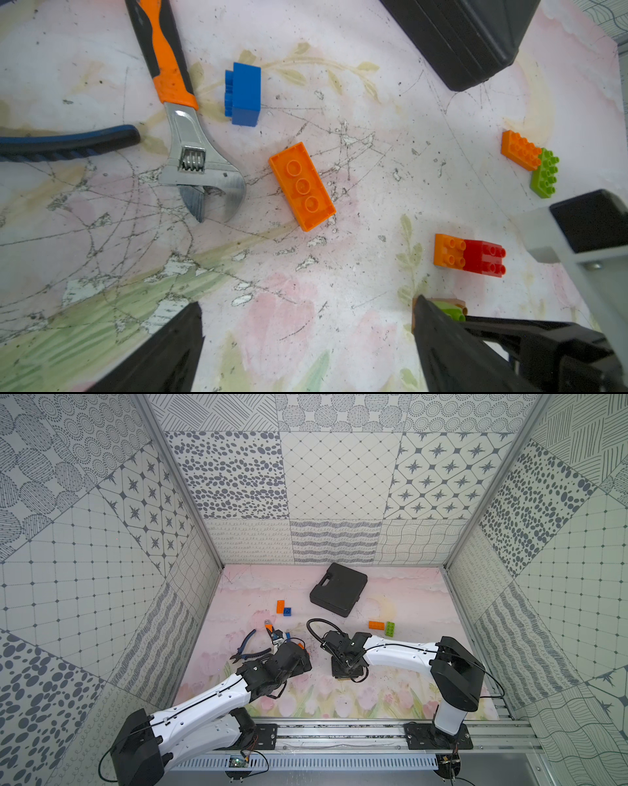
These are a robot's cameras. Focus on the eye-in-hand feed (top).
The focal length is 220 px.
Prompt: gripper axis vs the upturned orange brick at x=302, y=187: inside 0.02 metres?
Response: yes

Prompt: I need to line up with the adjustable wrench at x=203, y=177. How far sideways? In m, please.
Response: left: 0.074 metres

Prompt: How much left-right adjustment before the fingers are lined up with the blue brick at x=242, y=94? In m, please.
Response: left: 0.047 metres

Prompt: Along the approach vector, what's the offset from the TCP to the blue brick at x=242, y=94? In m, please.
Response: 0.103 metres

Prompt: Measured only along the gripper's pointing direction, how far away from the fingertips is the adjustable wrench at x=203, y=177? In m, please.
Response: 0.080 metres

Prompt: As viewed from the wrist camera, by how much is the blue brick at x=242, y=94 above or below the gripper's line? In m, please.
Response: up: 0.075 metres

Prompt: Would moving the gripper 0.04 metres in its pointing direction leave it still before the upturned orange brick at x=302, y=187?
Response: yes

